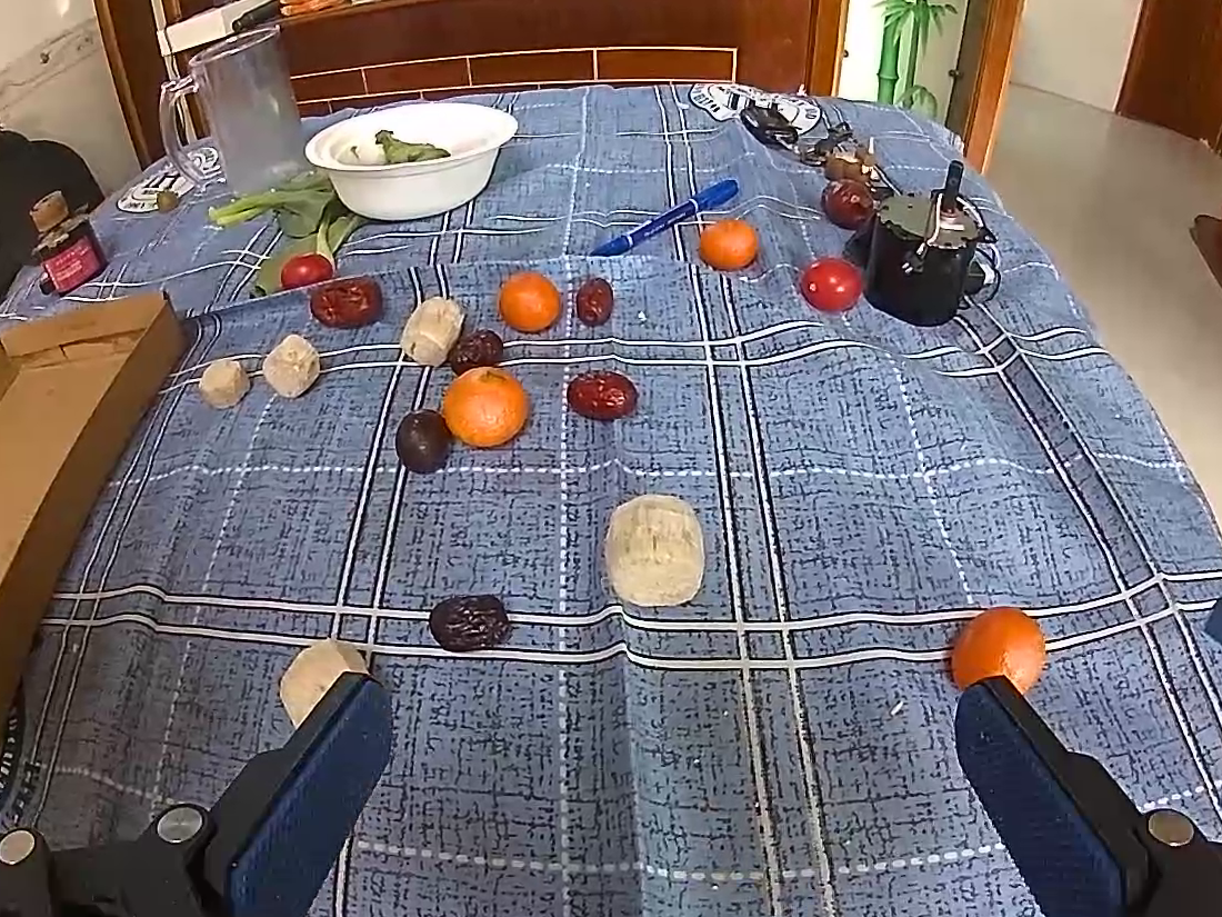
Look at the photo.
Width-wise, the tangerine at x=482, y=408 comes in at 0.035 metres.
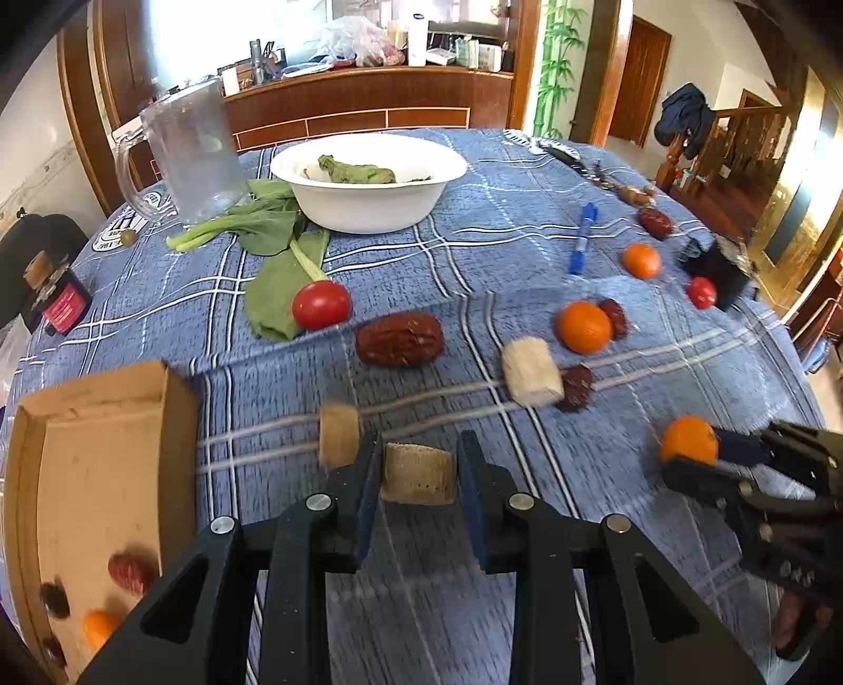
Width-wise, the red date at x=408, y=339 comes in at 0.026 metres.
